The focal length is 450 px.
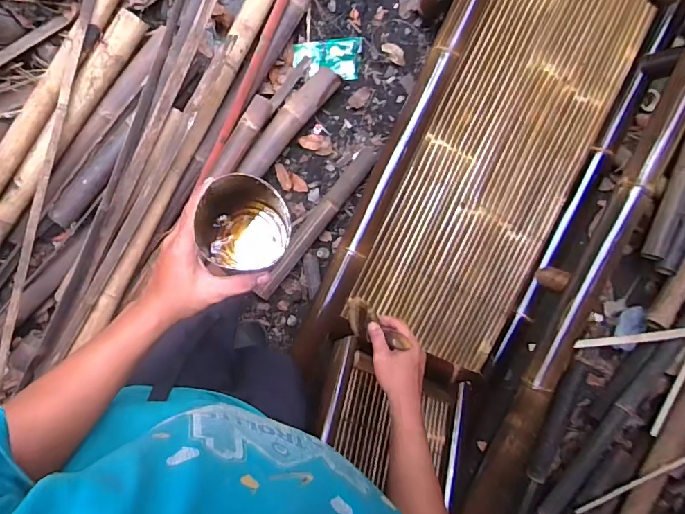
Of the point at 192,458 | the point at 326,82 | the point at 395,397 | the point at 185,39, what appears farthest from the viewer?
the point at 326,82

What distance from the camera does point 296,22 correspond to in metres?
1.328

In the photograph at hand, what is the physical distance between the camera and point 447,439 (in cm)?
117.2

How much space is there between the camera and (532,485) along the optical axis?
65.23 inches

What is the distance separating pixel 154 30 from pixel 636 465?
211.9 centimetres

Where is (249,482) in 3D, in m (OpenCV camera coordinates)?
(-0.070, 0.168, 0.333)

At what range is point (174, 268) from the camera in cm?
46.9

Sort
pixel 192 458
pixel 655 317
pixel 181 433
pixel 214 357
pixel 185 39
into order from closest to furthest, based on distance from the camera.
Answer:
1. pixel 192 458
2. pixel 181 433
3. pixel 214 357
4. pixel 185 39
5. pixel 655 317

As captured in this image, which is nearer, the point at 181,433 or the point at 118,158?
the point at 181,433

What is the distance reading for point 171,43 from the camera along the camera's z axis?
113.1 cm

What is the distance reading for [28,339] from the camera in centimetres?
123.5

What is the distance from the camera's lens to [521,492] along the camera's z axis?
169.4 centimetres

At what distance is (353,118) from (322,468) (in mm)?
1224

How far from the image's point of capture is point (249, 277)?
0.482 m

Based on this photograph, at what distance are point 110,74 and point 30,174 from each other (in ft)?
1.053

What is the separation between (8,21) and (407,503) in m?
1.231

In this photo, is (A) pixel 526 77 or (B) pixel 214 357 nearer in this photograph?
(B) pixel 214 357

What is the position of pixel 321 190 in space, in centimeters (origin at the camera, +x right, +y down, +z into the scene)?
(-7.1, -21.1, 143.5)

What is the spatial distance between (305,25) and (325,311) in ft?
2.845

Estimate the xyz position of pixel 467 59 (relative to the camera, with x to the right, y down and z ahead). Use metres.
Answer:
(0.288, -0.459, 1.088)

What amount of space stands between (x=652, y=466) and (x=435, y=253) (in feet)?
4.077

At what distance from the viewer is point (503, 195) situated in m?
1.193

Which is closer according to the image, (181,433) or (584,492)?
(181,433)
